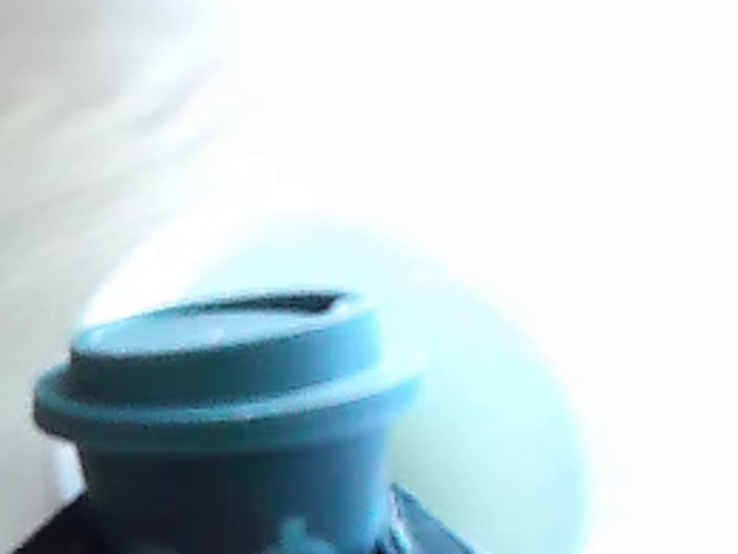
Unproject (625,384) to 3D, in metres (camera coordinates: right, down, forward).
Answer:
(0.059, 0.025, 0.318)

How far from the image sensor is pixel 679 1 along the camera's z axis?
408 millimetres

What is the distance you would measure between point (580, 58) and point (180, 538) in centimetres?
29.6

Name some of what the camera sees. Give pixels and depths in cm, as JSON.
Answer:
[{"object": "dark green capsule", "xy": [234, 546], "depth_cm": 10.6}]

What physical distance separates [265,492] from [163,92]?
9.10 inches

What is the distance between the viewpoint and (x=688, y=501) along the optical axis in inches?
12.00

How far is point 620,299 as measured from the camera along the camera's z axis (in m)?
0.332

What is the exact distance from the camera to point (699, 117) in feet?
1.248

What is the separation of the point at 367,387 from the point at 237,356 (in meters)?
0.011

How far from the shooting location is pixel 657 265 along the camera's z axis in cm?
34.3

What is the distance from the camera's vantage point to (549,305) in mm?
324

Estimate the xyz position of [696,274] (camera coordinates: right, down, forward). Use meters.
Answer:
(0.082, -0.001, 0.345)

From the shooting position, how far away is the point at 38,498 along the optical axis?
0.253m

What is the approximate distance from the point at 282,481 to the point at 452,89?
0.262 metres

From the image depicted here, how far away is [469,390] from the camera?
224 millimetres
